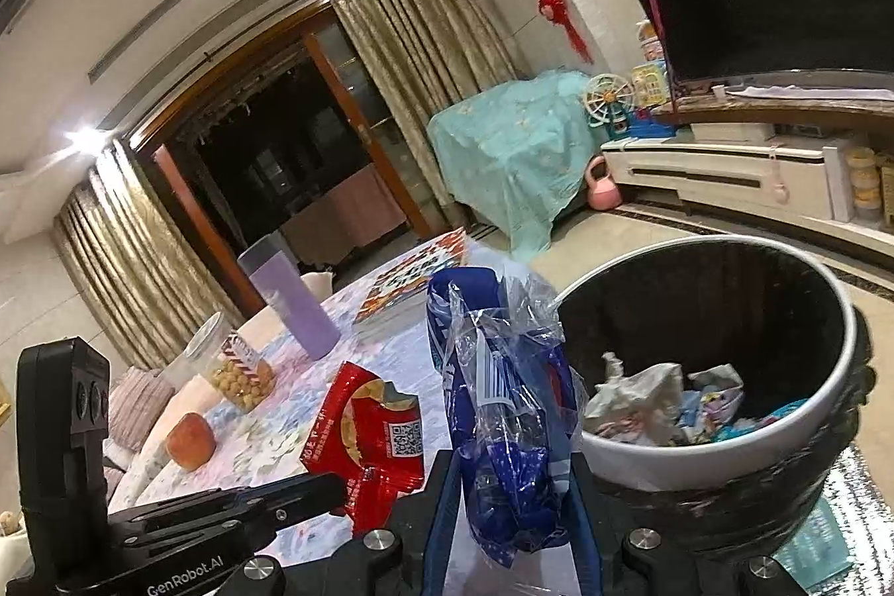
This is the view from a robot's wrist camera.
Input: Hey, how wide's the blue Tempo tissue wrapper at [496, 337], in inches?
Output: 1.5 in
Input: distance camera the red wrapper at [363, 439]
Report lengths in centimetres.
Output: 18.1 cm
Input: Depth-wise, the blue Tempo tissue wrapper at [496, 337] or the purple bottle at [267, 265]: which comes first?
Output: the blue Tempo tissue wrapper
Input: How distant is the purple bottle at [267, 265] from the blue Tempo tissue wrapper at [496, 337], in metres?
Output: 0.498 m
